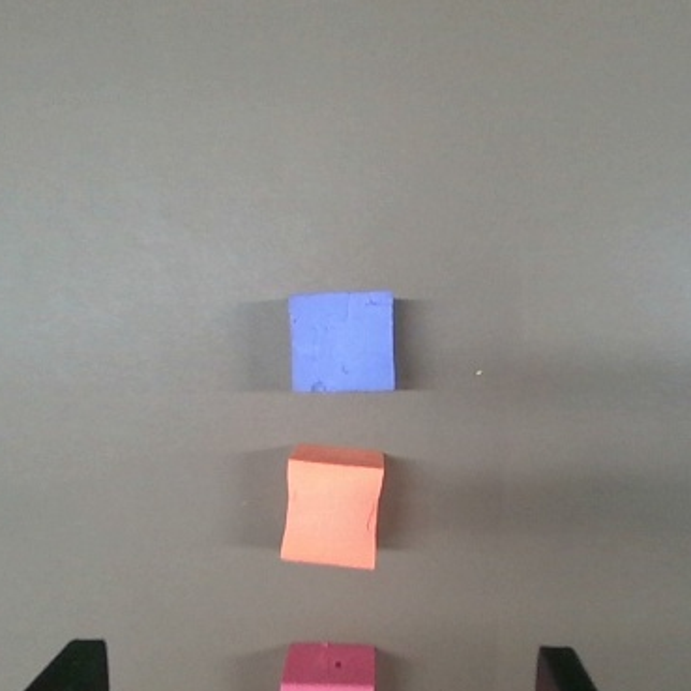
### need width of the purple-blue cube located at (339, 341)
61 millimetres

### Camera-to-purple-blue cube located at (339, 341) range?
430 millimetres

